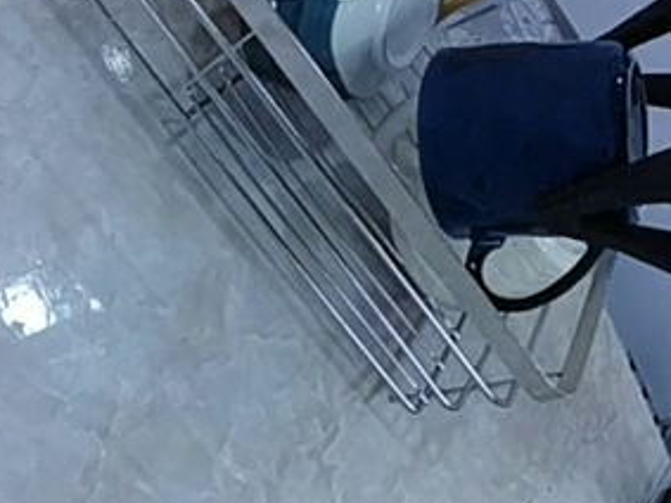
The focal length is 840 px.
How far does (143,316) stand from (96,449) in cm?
6.7

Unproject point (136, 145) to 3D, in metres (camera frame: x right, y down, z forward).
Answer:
(-0.096, -0.052, 0.397)

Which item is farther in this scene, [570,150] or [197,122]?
[197,122]

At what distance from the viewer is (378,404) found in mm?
450

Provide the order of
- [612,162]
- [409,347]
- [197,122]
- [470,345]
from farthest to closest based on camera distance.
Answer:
[470,345]
[409,347]
[197,122]
[612,162]

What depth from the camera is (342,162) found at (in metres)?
0.508

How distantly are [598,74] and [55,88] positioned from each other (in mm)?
240

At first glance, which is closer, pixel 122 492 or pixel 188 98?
pixel 122 492

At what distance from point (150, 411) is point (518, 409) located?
0.945 feet

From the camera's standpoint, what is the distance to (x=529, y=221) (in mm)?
332

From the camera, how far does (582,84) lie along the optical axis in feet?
1.044

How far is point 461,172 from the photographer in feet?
1.111

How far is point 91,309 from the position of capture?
13.58 inches

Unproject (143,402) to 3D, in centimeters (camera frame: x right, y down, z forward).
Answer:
(-8.2, 6.3, 34.7)

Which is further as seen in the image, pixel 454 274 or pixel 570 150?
pixel 454 274

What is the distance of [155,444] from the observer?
0.343 meters

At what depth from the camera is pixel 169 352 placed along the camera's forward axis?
367 millimetres

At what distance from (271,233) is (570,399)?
291 millimetres

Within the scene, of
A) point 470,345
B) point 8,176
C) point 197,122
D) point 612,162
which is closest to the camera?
point 612,162

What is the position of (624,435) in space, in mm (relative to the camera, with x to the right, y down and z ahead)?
(239, 150, 654)

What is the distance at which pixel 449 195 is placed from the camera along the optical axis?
0.345 meters

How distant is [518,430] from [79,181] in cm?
33.0
